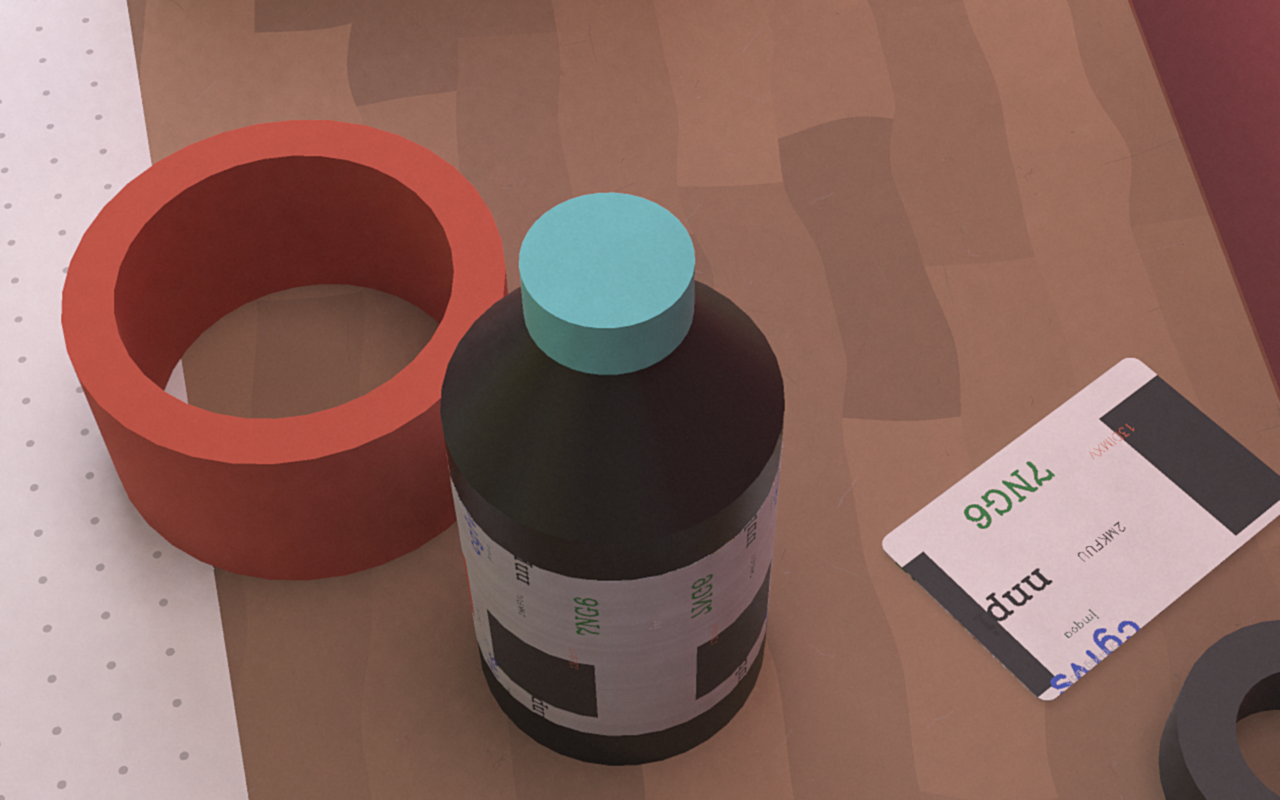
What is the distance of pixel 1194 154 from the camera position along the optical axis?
2.605ft

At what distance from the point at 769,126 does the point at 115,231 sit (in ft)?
0.589

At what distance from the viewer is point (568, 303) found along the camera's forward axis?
0.327m

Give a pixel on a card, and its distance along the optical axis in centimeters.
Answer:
(1087, 527), 45.4 centimeters

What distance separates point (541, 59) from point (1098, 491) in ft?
0.652

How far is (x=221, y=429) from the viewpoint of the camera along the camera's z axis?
41.5 cm

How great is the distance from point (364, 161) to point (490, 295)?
51mm

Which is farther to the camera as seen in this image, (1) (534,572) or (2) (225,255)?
(2) (225,255)

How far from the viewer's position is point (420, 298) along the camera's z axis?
49.0 centimetres

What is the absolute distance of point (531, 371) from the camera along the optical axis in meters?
0.343

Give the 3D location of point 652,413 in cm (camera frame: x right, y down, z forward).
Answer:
(0.2, 0.2, 34.0)

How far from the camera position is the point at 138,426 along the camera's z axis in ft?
1.363

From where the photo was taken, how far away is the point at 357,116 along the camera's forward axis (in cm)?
53.4

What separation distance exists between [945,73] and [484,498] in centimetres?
24.5

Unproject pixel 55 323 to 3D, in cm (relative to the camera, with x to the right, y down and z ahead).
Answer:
(-14.7, -1.9, 49.3)

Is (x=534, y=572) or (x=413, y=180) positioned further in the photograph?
(x=413, y=180)

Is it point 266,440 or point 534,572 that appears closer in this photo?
point 534,572

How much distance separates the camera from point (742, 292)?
1.630 feet
